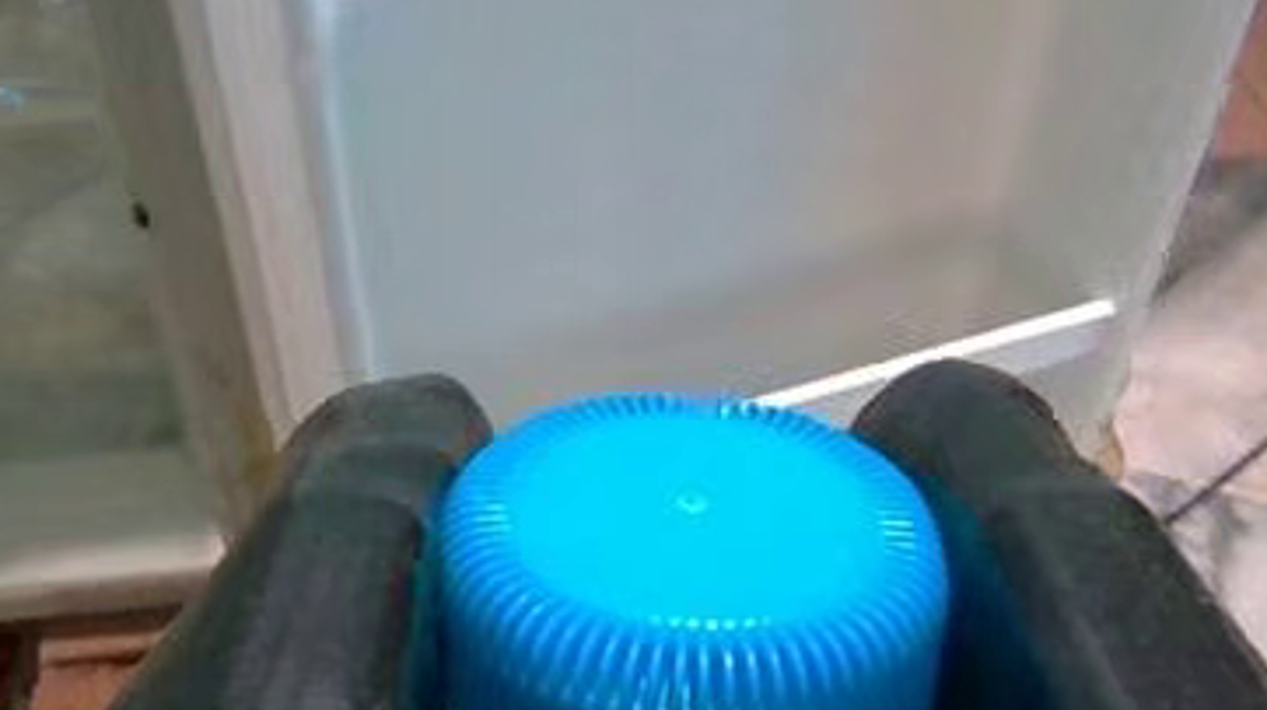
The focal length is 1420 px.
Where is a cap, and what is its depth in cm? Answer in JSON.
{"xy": [691, 613], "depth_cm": 7.0}
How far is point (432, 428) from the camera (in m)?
0.086
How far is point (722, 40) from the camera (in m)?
0.472
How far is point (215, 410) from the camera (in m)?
0.564
